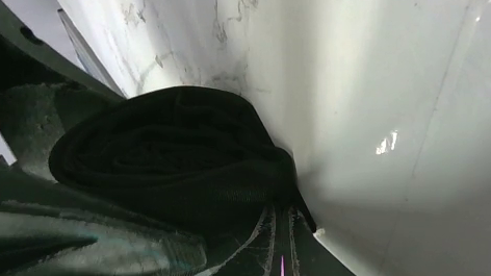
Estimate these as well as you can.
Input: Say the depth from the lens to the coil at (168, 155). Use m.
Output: 0.140 metres.
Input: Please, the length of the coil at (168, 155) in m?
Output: 0.074 metres.
